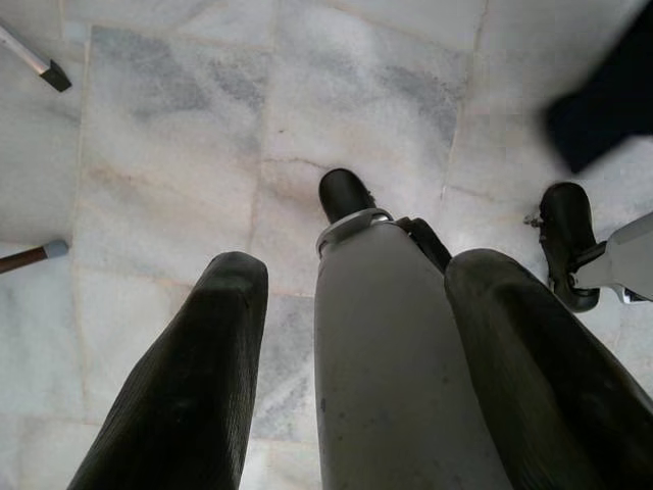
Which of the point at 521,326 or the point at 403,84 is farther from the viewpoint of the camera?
the point at 403,84

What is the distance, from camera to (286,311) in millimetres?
646

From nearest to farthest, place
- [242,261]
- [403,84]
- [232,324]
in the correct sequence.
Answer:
[232,324]
[242,261]
[403,84]

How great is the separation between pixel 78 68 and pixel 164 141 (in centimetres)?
15.7

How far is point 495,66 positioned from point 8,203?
74.5 cm

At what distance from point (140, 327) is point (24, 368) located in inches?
7.98

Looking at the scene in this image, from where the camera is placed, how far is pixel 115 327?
2.135 feet

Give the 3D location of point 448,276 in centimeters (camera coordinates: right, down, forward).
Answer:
(2.8, 0.8, 9.9)

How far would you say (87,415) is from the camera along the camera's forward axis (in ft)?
2.211

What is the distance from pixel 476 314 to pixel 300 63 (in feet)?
1.908

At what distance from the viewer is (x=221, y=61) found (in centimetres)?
59.3

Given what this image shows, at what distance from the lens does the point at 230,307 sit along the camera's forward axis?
0.071m

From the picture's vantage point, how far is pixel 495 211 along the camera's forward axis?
24.65 inches

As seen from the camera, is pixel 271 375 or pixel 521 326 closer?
pixel 521 326

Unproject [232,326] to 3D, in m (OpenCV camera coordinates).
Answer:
(-0.016, 0.014, 0.068)

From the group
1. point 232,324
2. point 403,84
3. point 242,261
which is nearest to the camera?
point 232,324

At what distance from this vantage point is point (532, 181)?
2.033 feet

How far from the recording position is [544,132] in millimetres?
610

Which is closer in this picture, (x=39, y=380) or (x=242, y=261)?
(x=242, y=261)

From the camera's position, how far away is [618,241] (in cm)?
47.9

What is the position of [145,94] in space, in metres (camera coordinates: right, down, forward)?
(-0.270, -0.214, 0.600)

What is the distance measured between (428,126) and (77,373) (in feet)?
2.190

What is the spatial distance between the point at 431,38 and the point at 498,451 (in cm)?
61.7
